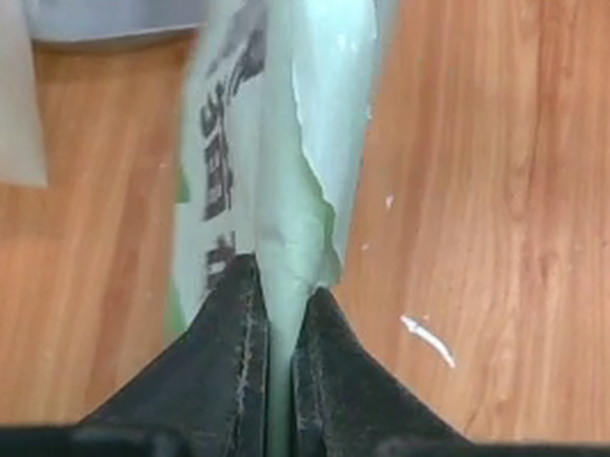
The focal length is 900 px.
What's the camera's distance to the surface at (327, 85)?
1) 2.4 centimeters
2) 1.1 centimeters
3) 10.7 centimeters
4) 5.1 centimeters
3)

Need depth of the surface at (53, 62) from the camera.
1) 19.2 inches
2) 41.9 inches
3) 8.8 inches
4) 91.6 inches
1)

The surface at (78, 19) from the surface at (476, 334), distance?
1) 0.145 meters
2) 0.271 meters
2)

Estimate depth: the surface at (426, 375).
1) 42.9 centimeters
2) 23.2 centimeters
1)

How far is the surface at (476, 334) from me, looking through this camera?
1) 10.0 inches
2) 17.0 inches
2)

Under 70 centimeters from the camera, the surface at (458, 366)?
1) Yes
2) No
1)

